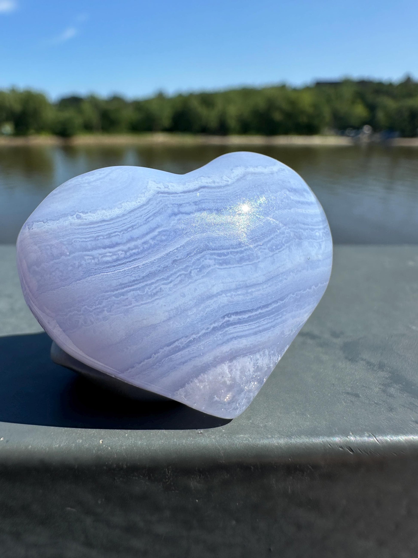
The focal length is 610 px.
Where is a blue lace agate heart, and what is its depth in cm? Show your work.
Position in the image: (180, 275)
Edges: (19, 275), (329, 273)
Size in the image = √((329 − 19)² + (275 − 273)²) = 310 px
Physical size ≈ 6.0 cm
Depth = focal length × physical size ÷ size in the image = 610 × 6.0 ÷ 310 = 11.8 cm
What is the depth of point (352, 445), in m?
0.12
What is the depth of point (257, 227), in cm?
12.3
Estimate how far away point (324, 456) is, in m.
0.12
